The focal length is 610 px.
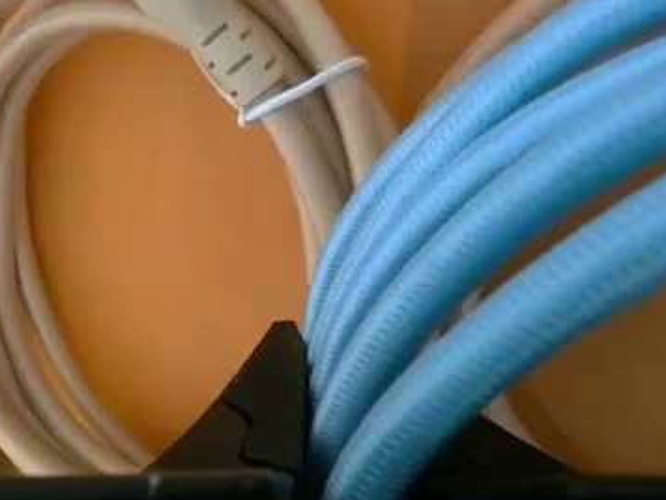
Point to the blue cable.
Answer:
(552, 216)

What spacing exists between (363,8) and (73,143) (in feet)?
0.241

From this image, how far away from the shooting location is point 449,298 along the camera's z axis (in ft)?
0.224

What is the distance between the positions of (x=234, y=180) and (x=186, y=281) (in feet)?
0.090

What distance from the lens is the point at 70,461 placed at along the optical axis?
0.481 feet

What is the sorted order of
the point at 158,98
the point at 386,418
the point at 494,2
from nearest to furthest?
the point at 386,418 < the point at 494,2 < the point at 158,98

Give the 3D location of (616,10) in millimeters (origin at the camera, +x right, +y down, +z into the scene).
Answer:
(30, -25, 67)

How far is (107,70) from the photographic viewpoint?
129 millimetres

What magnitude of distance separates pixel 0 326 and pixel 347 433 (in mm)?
115

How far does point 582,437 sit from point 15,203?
5.37 inches

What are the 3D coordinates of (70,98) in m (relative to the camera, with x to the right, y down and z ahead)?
(-0.061, -0.035, 0.133)

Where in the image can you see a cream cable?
[4, 176]

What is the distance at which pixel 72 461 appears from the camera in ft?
0.483

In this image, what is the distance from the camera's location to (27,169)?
0.469ft

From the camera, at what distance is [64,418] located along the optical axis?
149 mm

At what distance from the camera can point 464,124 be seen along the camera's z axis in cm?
7.3

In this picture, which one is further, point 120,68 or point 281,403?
point 120,68

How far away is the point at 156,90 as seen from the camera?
0.126 meters
